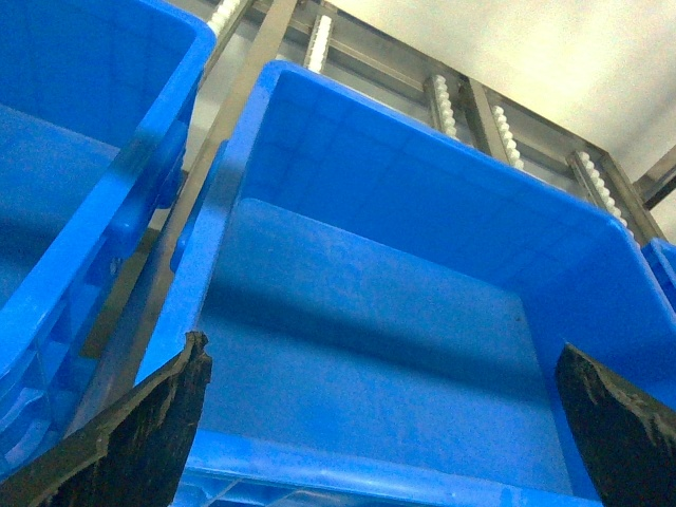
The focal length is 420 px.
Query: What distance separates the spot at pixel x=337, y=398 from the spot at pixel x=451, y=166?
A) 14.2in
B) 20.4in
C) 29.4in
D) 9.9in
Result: D
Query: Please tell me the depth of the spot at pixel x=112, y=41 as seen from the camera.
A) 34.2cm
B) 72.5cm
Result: A
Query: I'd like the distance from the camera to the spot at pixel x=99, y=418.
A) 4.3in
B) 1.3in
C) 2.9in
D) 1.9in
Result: C
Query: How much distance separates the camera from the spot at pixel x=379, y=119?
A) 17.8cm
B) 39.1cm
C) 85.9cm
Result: B
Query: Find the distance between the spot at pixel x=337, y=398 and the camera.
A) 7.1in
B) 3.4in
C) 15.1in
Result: C
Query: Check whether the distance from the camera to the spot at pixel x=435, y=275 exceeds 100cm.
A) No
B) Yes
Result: A
